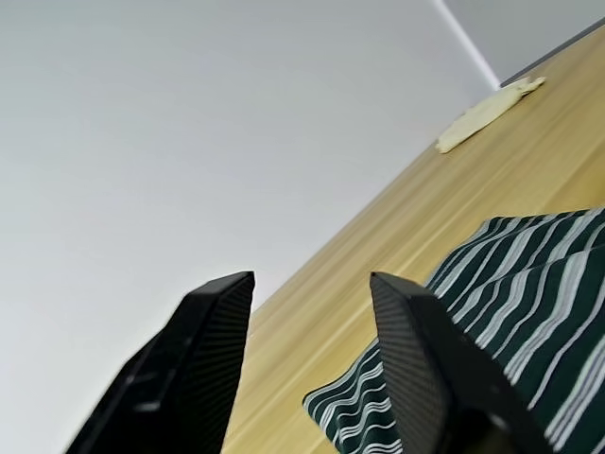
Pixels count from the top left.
am i right that point (96, 323) is further from camera than the striped cloth seen at (501, 323)
Reply YES or NO.
YES
How do point (230, 368) and point (104, 312) compare, which is closer to the camera?
Point (230, 368), I think.
Is point (32, 207) nearer to the camera than point (435, 288), or the other way round?
That's point (435, 288).
Does point (435, 265) appear deeper in the image than point (302, 231)? Reply YES or NO.
NO
